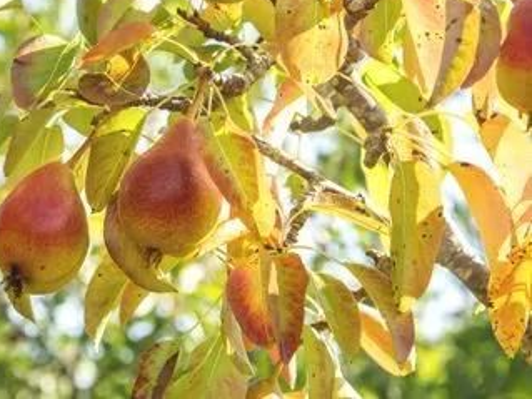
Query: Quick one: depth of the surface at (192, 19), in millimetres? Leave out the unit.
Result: 1508
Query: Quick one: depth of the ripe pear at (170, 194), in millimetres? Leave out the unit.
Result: 1312
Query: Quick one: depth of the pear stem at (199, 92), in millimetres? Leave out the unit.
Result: 1424
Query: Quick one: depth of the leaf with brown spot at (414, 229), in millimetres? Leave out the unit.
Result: 1402
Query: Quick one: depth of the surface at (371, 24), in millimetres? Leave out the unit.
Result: 1471
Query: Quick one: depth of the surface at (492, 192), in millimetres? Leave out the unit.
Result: 1436
